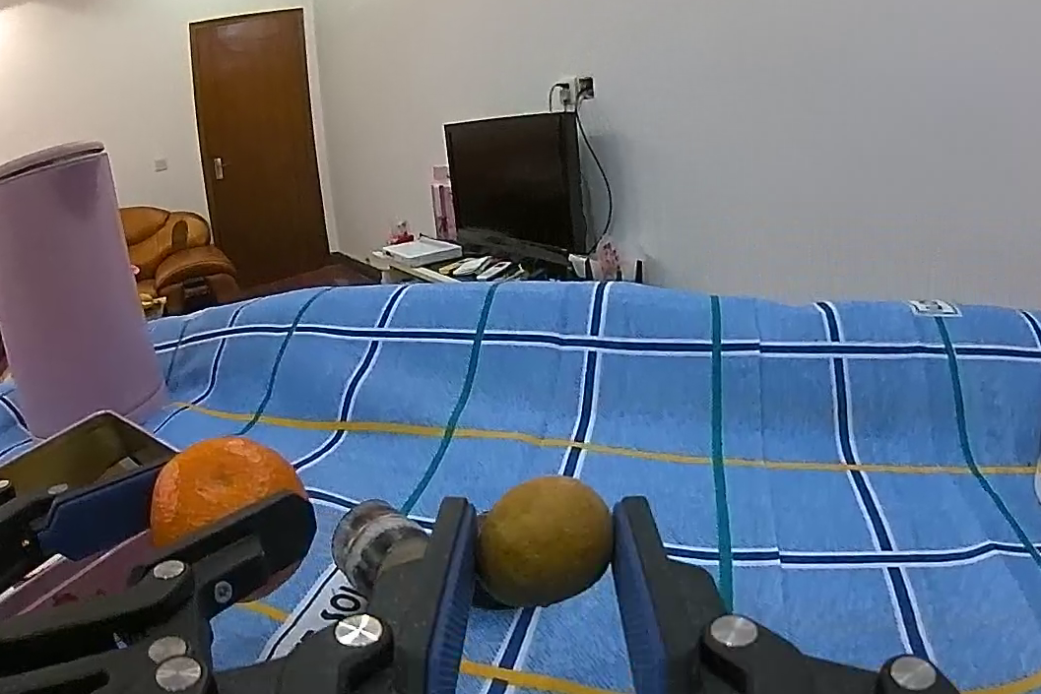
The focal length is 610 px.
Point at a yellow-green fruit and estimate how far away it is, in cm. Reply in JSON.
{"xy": [545, 541], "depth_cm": 10.8}
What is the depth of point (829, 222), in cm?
125.3
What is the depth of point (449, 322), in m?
0.415
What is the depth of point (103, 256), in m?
0.370
